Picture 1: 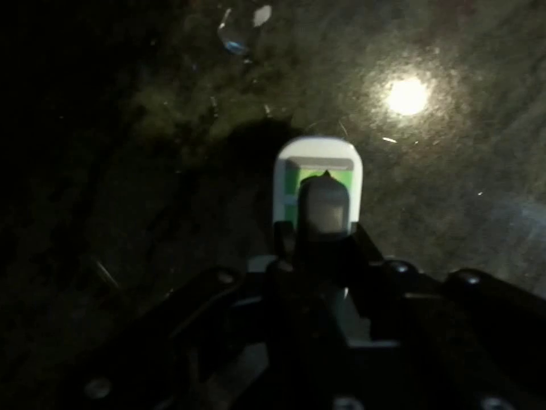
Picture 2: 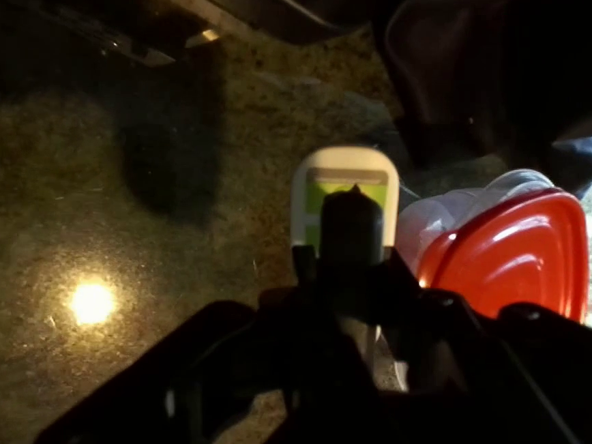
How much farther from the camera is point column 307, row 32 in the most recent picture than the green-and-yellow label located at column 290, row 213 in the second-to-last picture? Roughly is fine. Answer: 111 mm
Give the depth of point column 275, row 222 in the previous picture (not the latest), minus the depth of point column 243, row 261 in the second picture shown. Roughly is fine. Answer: -154 mm
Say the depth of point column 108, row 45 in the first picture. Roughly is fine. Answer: 205 mm
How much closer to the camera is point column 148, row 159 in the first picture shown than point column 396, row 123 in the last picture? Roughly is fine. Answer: 144 mm
